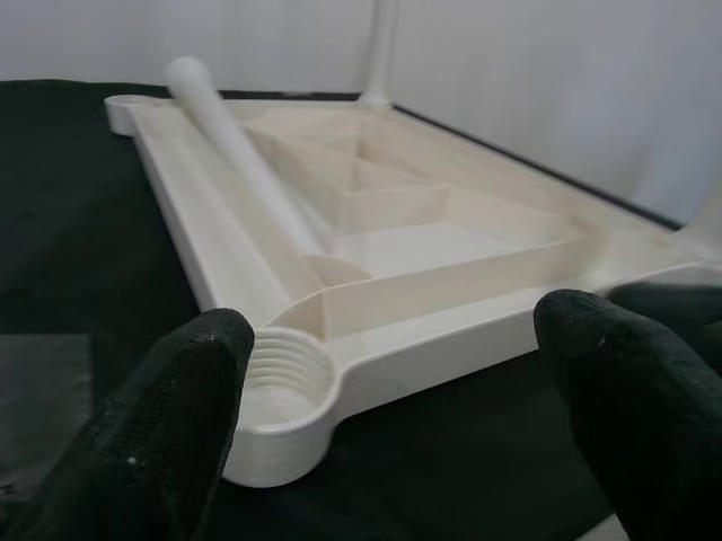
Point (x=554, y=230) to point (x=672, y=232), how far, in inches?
About 3.7 in, straight-line.
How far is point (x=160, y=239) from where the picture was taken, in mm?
It's roughly 290 mm from the lens.
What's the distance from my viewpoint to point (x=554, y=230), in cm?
Depth: 35.5 cm.
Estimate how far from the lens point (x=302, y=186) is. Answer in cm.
It's roughly 36.5 cm from the lens.
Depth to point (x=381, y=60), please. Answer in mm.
About 594 mm.
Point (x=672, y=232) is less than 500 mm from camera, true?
yes
